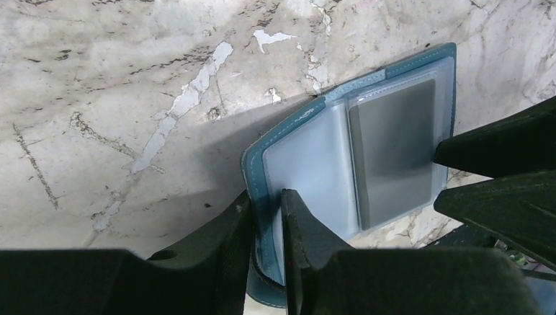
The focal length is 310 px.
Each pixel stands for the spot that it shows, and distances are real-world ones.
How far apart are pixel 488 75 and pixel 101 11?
25.4cm

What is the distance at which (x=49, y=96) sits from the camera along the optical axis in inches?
4.02

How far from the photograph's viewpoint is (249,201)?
0.130m

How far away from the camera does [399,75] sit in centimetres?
17.4

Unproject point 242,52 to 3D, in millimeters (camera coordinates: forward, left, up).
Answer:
(130, 15, 43)

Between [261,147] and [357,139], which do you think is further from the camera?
[357,139]

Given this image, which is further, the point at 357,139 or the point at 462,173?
the point at 462,173

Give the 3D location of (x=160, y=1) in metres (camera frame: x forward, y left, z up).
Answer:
(0.109, 0.041, 0.055)

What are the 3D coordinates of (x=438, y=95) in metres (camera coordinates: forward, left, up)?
(0.184, -0.096, 0.037)

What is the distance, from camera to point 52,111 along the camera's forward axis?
10.4 cm

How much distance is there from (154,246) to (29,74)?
0.080 metres

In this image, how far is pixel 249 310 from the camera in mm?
184

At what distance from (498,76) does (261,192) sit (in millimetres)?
221

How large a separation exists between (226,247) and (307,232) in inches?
0.95

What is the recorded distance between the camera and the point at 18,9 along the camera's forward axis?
92 mm

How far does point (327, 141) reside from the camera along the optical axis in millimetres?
162

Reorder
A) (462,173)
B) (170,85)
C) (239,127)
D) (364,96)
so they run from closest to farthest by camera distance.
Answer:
(170,85)
(239,127)
(364,96)
(462,173)

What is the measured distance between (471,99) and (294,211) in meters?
0.195

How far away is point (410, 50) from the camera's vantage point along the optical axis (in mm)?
180

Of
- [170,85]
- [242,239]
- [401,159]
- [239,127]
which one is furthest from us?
[401,159]

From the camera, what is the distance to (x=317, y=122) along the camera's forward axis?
6.13 inches

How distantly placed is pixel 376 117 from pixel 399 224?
0.105 m

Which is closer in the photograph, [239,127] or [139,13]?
[139,13]
